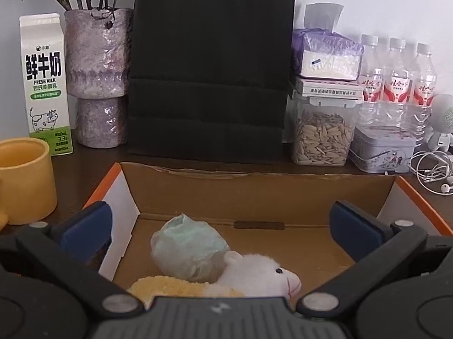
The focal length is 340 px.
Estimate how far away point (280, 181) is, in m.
0.37
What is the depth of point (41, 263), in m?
0.07
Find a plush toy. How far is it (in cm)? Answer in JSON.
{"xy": [250, 275], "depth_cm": 23.8}
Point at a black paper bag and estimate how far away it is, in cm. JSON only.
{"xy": [212, 25], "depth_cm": 51.4}
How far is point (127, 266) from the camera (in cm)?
29.9
